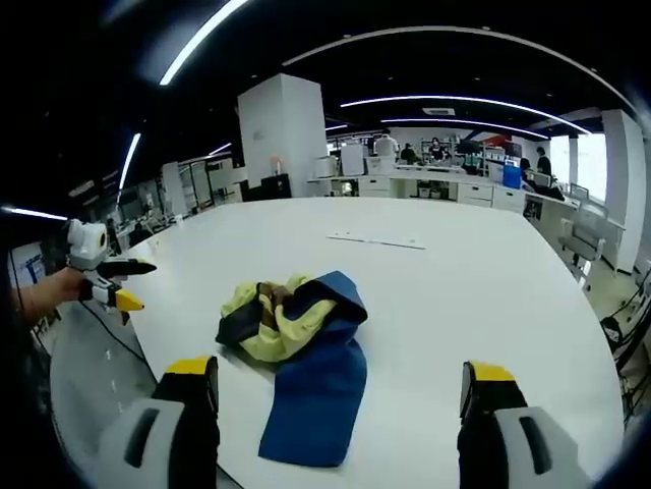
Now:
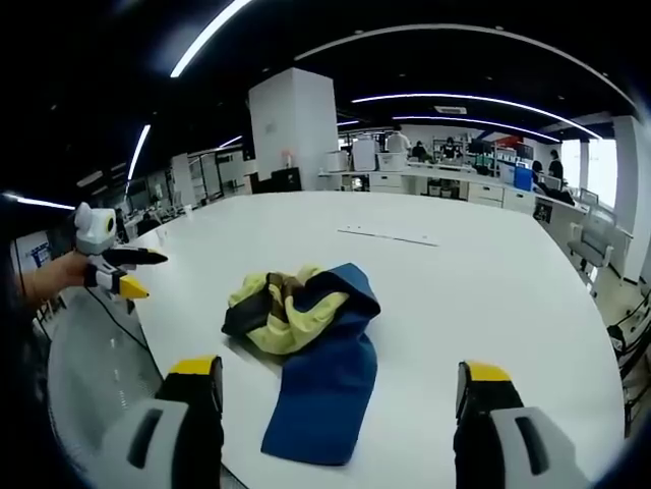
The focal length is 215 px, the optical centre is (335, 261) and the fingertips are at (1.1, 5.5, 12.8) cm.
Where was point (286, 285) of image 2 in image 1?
[276, 295]
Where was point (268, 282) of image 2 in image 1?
[258, 292]
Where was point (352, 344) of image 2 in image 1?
[341, 350]
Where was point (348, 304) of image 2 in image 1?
[335, 311]
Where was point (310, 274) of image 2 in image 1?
[299, 283]
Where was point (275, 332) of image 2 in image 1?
[266, 341]
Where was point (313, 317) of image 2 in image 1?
[302, 325]
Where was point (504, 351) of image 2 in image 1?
[496, 352]
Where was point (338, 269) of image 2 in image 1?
[325, 277]
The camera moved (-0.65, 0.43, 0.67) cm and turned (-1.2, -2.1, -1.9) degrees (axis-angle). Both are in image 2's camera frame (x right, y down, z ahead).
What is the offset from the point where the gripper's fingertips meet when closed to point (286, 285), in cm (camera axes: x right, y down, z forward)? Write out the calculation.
Match in image 1: (276, 295)
Lens distortion: small
With the camera's turn undone = (276, 295) rotated by (1.2, 2.1, 1.9) degrees = (284, 288)
Parallax in y = 288 - 285 = 3 px, too small to triangulate
Depth ≈ 26.8 cm
Right of the camera ≈ -6.3 cm
Down from the camera ≈ 3.1 cm
From the fingertips = (right, down, depth) - fingertips = (-6.3, 3.1, 26.8) - (1.1, 5.5, 12.8) = (-7.4, -2.4, 14.0) cm
Would closing now pinch that exact spot? no
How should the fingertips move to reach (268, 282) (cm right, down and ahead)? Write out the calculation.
Match in image 1: (258, 292)
Lens distortion: small
With the camera's turn undone = (258, 292) rotated by (1.2, 2.1, 1.9) degrees = (266, 285)
Parallax in y = 285 - 282 = 3 px, too small to triangulate
Depth ≈ 29.6 cm
Right of the camera ≈ -9.7 cm
Down from the camera ≈ 3.1 cm
From the fingertips = (right, down, depth) - fingertips = (-9.7, 3.1, 29.6) - (1.1, 5.5, 12.8) = (-10.8, -2.4, 16.8) cm
Would closing now pinch that exact spot? no
